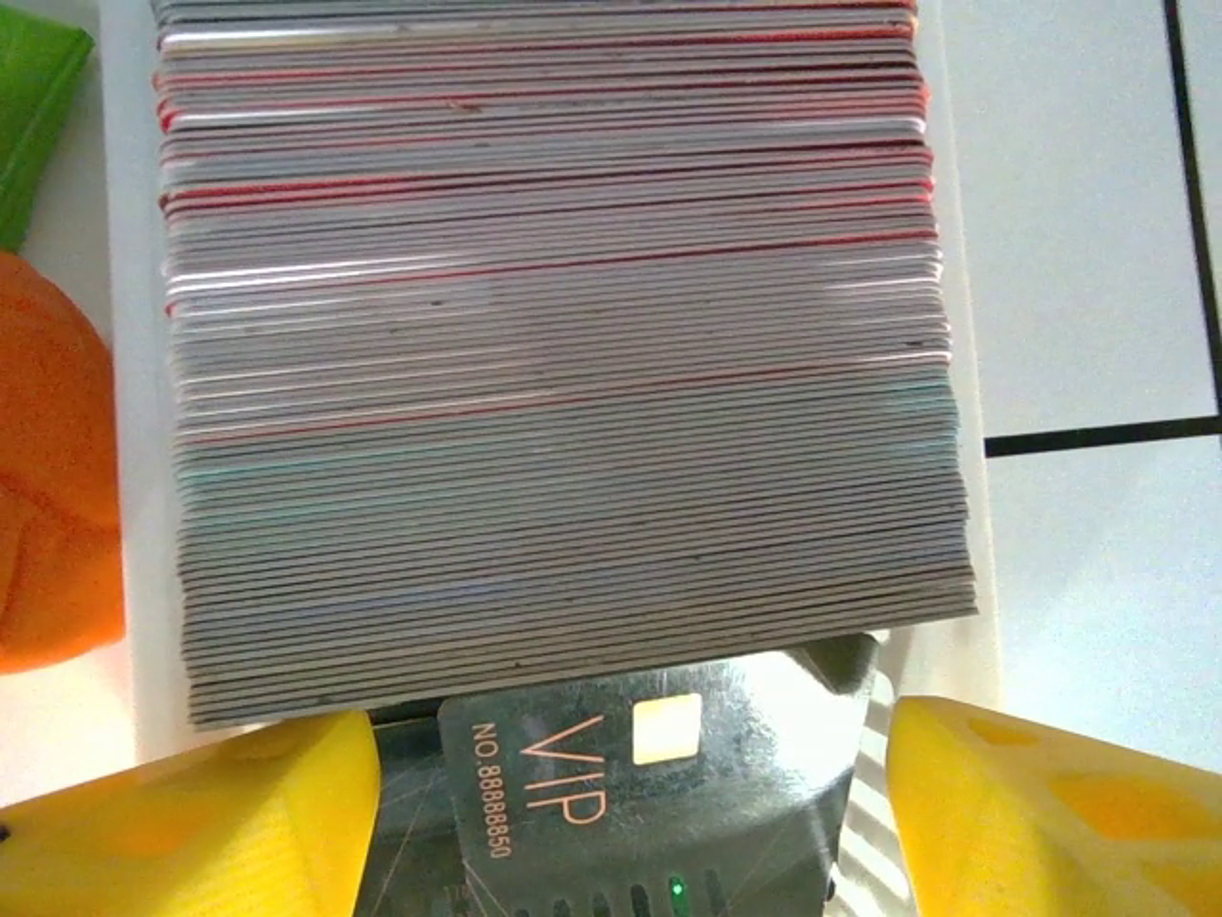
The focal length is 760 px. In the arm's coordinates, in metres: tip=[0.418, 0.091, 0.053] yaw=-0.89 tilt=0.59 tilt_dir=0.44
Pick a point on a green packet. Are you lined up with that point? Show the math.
Green packet: pixel (44, 56)
Where the gripper would land: (627, 745)
Offset right in the picture ≈ -0.087 m
Offset up in the picture ≈ 0.103 m
Picture right, in the arm's axes = (cos(yaw), sin(yaw)) = (cos(-0.89), sin(-0.89)) = (0.629, -0.777)
Picture up, in the arm's axes = (-sin(yaw), cos(yaw)) = (0.777, 0.629)
Move = offset right × picture right + offset up × picture up = -0.087 × (0.629, -0.777) + 0.103 × (0.777, 0.629) = (0.025, 0.132) m
New position = tip + move = (0.418, 0.091) + (0.025, 0.132) = (0.443, 0.223) m
Distance to move = √(0.025² + 0.132²) = 0.134 m
Lined up (within 0.02 m)? 0.134 ≥ 0.02, so no
